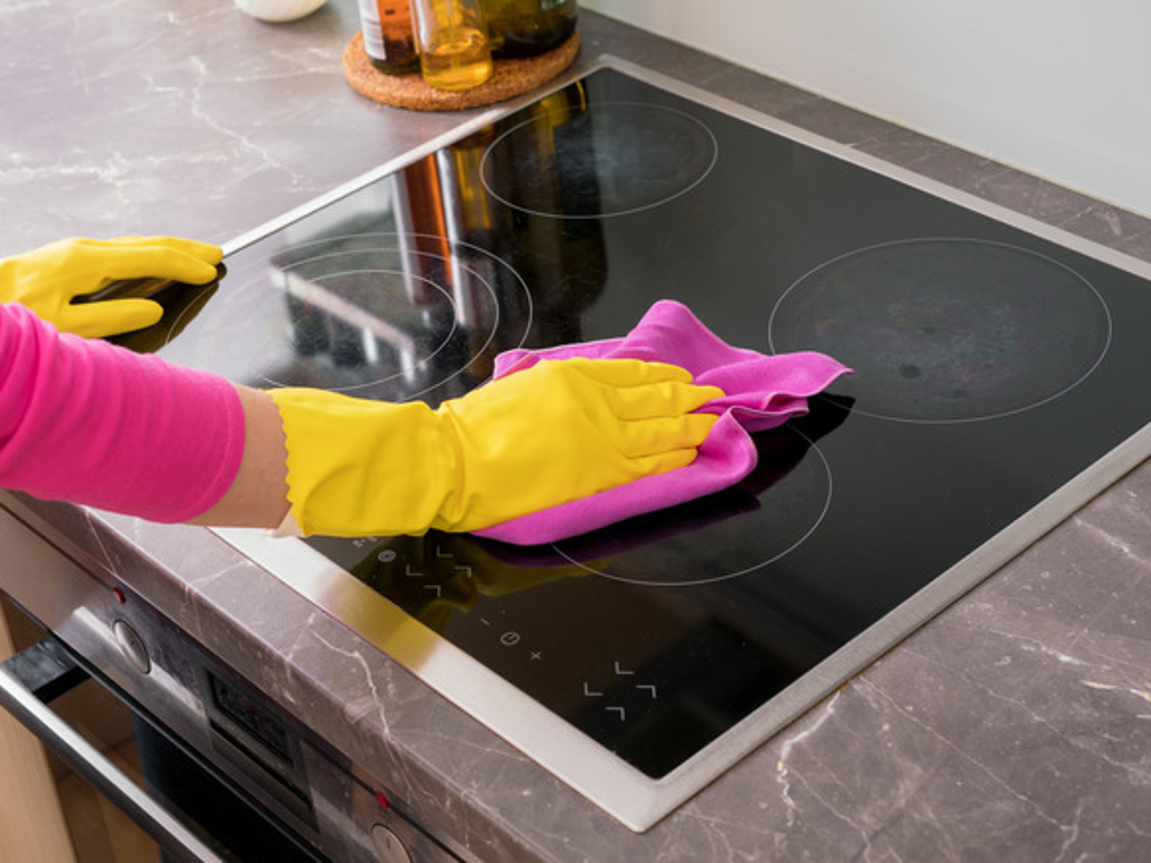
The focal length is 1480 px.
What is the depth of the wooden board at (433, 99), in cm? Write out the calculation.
Opposite edges: (341, 64), (574, 61)
Real span ≈ 22.6 cm
Span in pixels = √((574 - 341)² + (64 - 61)²) = 233 px
Depth = focal length × real span / span in pixels = 1480 × 22.6 / 233 = 143.6 cm
